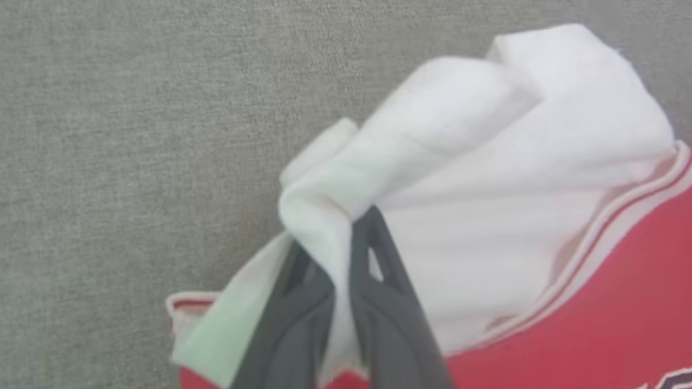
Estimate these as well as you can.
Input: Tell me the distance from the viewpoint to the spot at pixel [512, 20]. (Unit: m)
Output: Close to 0.240 meters.
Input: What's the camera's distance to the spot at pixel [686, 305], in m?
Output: 0.210 meters, roughly.
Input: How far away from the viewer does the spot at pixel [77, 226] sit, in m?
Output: That's 0.169 meters.
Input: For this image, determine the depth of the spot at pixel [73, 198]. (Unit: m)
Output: The spot at pixel [73, 198] sits about 0.171 meters away.
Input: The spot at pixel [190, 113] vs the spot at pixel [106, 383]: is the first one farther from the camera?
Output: Yep.
